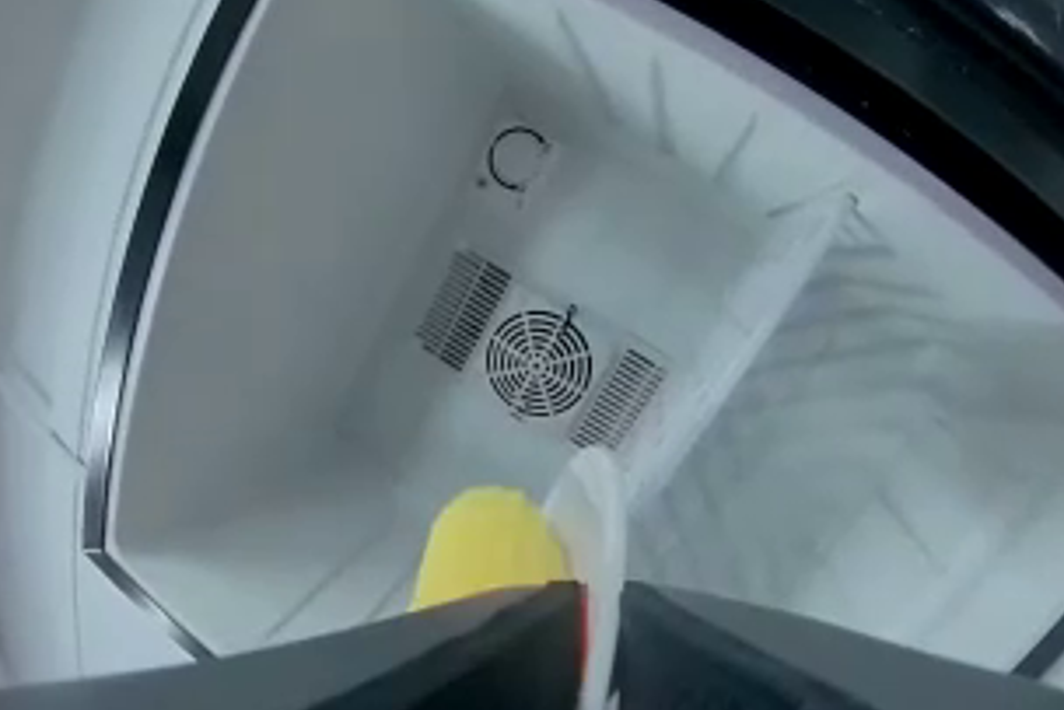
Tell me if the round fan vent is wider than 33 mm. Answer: yep
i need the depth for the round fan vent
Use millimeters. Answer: Seen from the camera, the round fan vent lies at a depth of 389 mm.
